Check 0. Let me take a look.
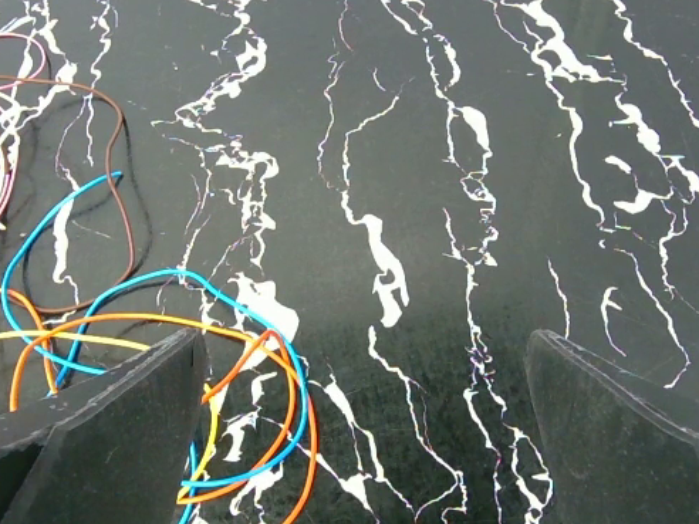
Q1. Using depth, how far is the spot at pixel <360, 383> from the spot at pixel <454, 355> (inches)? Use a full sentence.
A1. A string stretched from the spot at pixel <360, 383> to the spot at pixel <454, 355> would measure 1.5in.

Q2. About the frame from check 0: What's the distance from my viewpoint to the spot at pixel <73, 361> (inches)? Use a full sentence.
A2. In camera coordinates, the spot at pixel <73, 361> has a depth of 9.0in.

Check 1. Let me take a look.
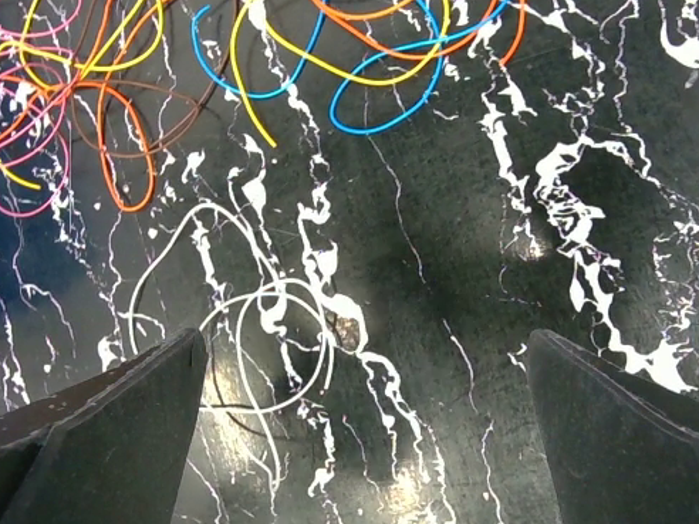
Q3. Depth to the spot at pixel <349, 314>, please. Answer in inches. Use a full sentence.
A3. Along the camera's viewing axis, the spot at pixel <349, 314> is 12.7in out.

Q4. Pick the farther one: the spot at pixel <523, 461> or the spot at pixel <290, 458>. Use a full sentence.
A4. Between the spot at pixel <523, 461> and the spot at pixel <290, 458>, the more distant from the lens is the spot at pixel <290, 458>.

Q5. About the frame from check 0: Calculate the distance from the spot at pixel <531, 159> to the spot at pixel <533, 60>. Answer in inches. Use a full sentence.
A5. The segment joining the spot at pixel <531, 159> and the spot at pixel <533, 60> has a length of 2.4in.

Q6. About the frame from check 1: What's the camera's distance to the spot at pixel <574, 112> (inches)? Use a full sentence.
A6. Looking through the camera, the spot at pixel <574, 112> is about 10.8in away.

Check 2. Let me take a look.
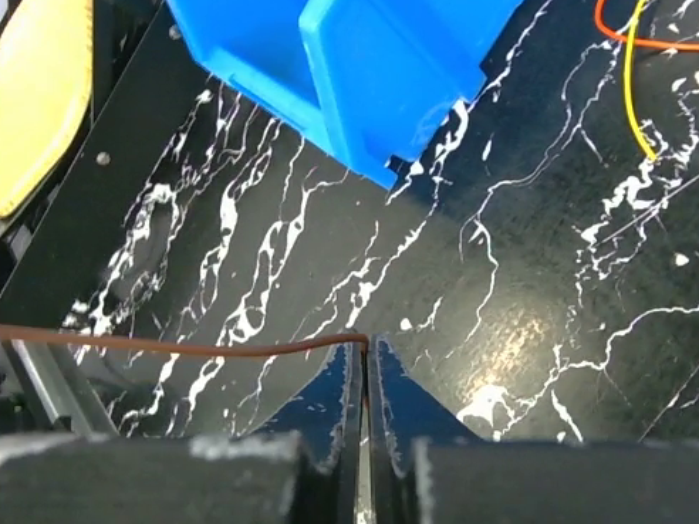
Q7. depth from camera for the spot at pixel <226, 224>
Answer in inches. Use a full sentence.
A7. From the lens, the spot at pixel <226, 224> is about 14.7in away.

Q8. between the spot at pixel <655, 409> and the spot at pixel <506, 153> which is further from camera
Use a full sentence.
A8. Of the spot at pixel <655, 409> and the spot at pixel <506, 153>, the one farther from the camera is the spot at pixel <506, 153>.

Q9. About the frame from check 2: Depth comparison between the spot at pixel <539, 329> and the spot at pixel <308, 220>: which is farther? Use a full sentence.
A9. Checking the spot at pixel <539, 329> against the spot at pixel <308, 220>, the farther from the camera turns out to be the spot at pixel <308, 220>.

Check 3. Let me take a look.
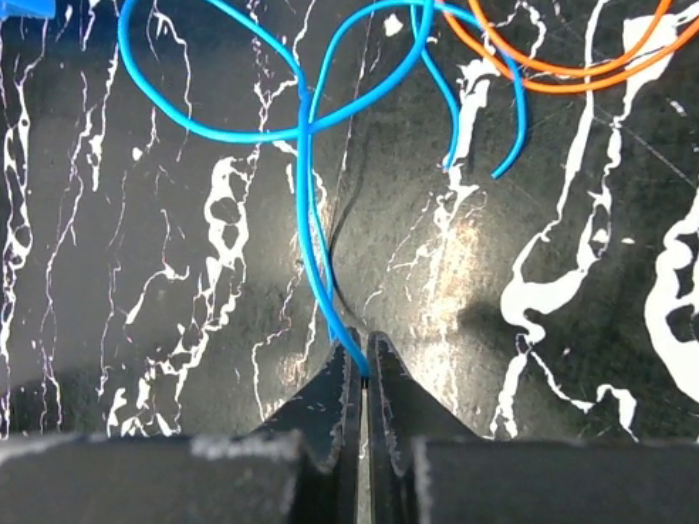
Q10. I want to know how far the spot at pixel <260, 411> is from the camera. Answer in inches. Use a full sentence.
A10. Along the camera's viewing axis, the spot at pixel <260, 411> is 8.8in out.

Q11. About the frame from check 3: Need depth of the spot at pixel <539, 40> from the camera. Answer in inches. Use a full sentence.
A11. The spot at pixel <539, 40> lies at roughly 6.3in from the camera.

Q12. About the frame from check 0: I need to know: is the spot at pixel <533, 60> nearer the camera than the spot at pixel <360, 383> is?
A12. No

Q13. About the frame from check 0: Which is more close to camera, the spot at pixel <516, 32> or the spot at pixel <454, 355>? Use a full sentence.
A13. From the camera's viewpoint, the closer of the spot at pixel <516, 32> and the spot at pixel <454, 355> is the spot at pixel <454, 355>.

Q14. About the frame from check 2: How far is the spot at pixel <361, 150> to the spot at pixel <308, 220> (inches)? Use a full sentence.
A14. distance from the spot at pixel <361, 150> to the spot at pixel <308, 220> is roughly 3.6in

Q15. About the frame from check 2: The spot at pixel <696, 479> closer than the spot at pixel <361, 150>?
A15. Yes

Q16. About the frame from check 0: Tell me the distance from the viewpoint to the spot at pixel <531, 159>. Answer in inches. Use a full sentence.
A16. The z-distance from the camera to the spot at pixel <531, 159> is 9.6in.

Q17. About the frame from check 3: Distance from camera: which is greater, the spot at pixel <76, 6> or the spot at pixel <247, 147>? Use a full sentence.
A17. Out of the spot at pixel <76, 6> and the spot at pixel <247, 147>, the one further from the camera is the spot at pixel <76, 6>.

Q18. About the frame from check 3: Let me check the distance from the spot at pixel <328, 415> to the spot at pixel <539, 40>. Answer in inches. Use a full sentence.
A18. The straight-line distance between the spot at pixel <328, 415> and the spot at pixel <539, 40> is 5.1in.

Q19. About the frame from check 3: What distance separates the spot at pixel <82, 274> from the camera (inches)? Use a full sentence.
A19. The camera sees the spot at pixel <82, 274> at a depth of 11.2in.

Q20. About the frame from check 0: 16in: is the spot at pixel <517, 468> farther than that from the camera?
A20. No

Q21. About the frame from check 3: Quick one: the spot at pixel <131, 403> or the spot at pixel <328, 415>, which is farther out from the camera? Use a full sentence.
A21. Comparing how far the spot at pixel <328, 415> and the spot at pixel <131, 403> are from the camera, the farther is the spot at pixel <131, 403>.

